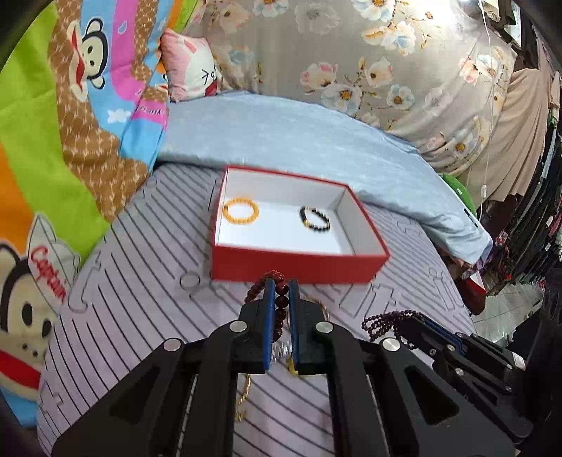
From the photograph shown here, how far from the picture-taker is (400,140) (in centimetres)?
109.3

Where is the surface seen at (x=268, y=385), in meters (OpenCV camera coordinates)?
(-0.013, 0.160, 0.178)

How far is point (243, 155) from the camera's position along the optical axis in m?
0.44

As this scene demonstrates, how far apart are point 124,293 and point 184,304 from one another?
8.0cm

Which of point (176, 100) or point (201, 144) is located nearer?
point (201, 144)

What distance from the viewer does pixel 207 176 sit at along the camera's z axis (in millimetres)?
415

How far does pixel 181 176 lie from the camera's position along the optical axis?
0.40m

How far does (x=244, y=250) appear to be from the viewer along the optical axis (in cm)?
21.9

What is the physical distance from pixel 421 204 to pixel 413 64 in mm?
899

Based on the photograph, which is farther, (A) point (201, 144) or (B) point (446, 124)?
(B) point (446, 124)

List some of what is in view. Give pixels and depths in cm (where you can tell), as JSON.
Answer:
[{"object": "yellow bead bracelet", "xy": [241, 209]}, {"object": "black bead bracelet", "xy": [315, 218]}, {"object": "dark red bead bracelet", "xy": [281, 302]}, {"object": "striped sheet", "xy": [141, 281], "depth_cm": 21.9}, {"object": "open red cardboard box", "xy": [299, 267], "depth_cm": 25.1}]

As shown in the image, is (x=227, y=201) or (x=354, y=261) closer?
(x=354, y=261)

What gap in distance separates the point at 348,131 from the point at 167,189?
2.866ft

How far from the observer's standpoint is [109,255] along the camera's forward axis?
0.23m

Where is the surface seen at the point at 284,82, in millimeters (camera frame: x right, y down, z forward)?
(19, -773, 962)

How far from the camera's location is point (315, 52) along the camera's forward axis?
81.1 cm

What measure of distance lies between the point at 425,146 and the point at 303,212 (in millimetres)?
1181

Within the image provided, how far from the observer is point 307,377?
192 mm
